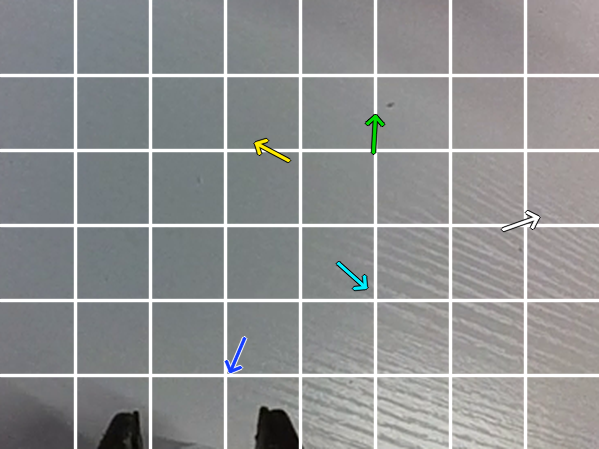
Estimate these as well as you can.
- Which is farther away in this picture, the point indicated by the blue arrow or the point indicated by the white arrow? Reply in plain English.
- The more distant is the point indicated by the white arrow.
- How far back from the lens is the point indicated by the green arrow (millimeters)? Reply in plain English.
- Somewhere near 179 millimeters.
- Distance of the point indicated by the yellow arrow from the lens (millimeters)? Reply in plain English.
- 163 millimeters or so.
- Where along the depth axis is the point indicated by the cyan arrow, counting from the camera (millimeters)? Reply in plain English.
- The point indicated by the cyan arrow sits about 157 millimeters away.
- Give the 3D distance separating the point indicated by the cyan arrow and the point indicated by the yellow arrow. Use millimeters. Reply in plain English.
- ~53 millimeters
